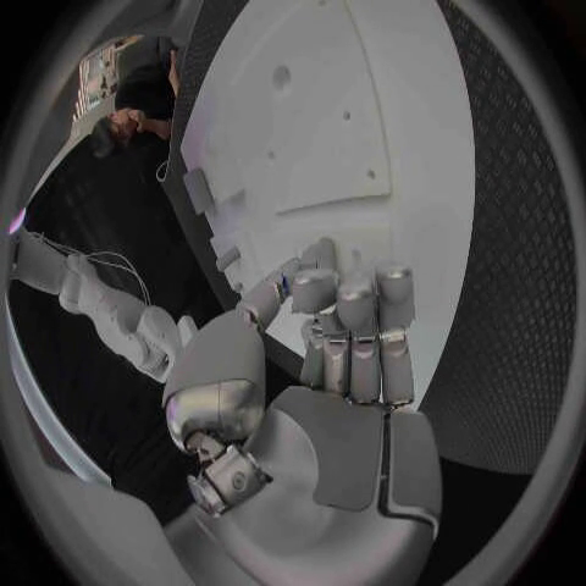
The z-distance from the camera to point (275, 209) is 0.148 meters.
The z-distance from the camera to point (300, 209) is 0.138 meters.
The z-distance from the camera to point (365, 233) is 0.103 meters.
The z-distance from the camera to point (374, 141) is 0.070 meters.
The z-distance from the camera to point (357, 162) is 0.083 meters.
